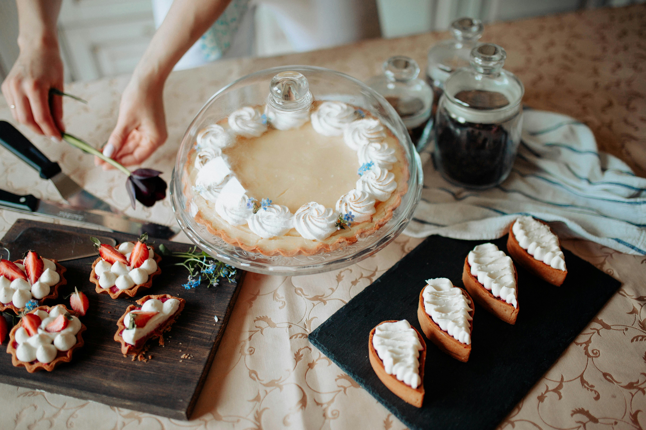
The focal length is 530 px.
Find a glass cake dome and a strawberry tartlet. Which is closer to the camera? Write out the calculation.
Glass cake dome: at (288, 114), depth ~ 62.9 cm
Strawberry tartlet: at (45, 338), depth ~ 52.1 cm
Depths: 52.1 < 62.9
Answer: strawberry tartlet
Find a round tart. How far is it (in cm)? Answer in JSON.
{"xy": [294, 178], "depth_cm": 59.4}
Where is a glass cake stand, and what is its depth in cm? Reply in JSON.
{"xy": [257, 97], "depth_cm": 65.3}
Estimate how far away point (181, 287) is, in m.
0.59
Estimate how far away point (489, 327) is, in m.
0.56
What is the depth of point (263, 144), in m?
0.63
